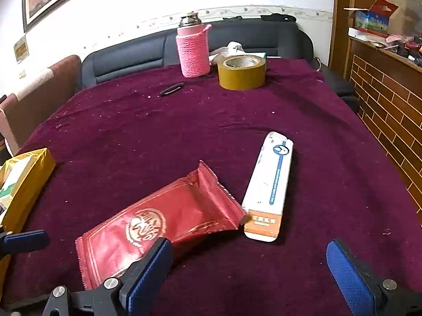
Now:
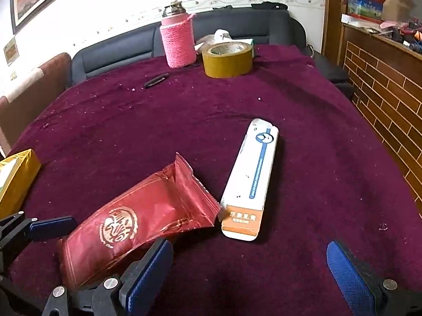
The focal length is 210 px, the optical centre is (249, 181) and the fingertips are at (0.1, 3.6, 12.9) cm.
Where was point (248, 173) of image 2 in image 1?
[266, 181]
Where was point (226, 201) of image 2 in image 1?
[247, 206]
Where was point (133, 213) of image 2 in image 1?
[161, 214]
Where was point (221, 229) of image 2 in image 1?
[243, 231]
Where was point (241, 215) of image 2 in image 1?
[263, 218]
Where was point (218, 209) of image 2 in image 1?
[243, 214]
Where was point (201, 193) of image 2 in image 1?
[226, 198]
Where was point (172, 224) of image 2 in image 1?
[199, 226]
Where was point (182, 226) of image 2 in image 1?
[209, 228]
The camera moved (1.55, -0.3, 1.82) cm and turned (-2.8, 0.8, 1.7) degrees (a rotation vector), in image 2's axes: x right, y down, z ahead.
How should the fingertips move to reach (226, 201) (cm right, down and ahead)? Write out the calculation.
Match in image 1: (247, 206)
Lens distortion: small
Corrected for the turn = (247, 206) rotated by (2.8, -0.8, -1.7) degrees = (245, 196)
Parallax in x = 245 - 226 = 19 px
Pixels from centre = 245 - 249 = -4 px
Depth = (focal length · move right - pixels from centre · move ahead) / parallax = (210 · 1.55 - (-4) · 1.82) / 19 = (325.5 - (-7.28)) / 19 = 332.78 / 19 = 17.5 cm
Right of the camera = (x - centre x) · depth / focal length = (226 - 249) · 17.5 / 210 = -1.9 cm
Down from the camera = (y - centre y) · depth / focal length = (201 - 181) · 17.5 / 210 = 1.7 cm
From the fingertips = (right, down, depth) - fingertips = (-1.9, 1.7, 17.5) - (0.1, 3.6, 12.9) = (-2.0, -1.9, 4.6) cm
Between the fingers? no
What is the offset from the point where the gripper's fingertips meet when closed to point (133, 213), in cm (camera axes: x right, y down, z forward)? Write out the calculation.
Match in image 1: (161, 214)
Lens distortion: too large to triangulate
Estimated depth ≈ 15.3 cm
Right of the camera ≈ -9.6 cm
Down from the camera ≈ 2.6 cm
From the fingertips = (right, down, depth) - fingertips = (-9.6, 2.6, 15.3) - (0.1, 3.6, 12.9) = (-9.7, -1.0, 2.4) cm
Between the fingers? no
